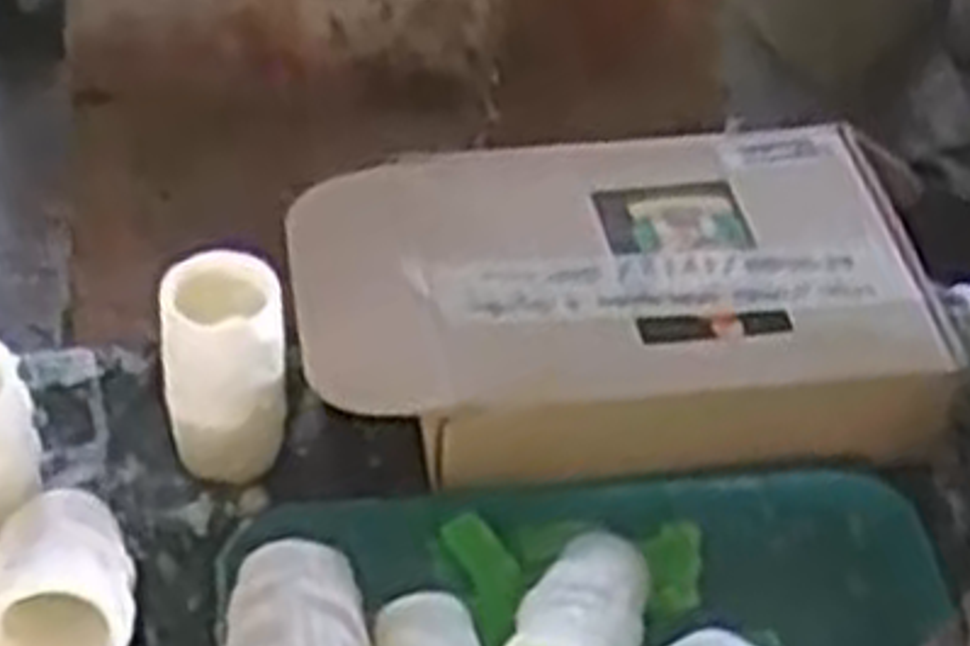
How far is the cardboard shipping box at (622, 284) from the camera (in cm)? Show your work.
Opposite edges: (297, 339), (937, 292)
True size ≈ 33.7 cm
Size in pixels = √((937 − 297)² + (339 − 292)²) = 642 px
Focal length ≈ 1840 px
Depth = focal length × true size / size in pixels = 1840 × 33.7 / 642 = 96.6 cm
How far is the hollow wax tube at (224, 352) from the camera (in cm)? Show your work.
Opposite edges: (220, 249), (228, 485)
True size ≈ 11.8 cm
Size in pixels = √((228 − 220)² + (485 − 249)²) = 236 px
Depth = focal length × true size / size in pixels = 1840 × 11.8 / 236 = 92.0 cm
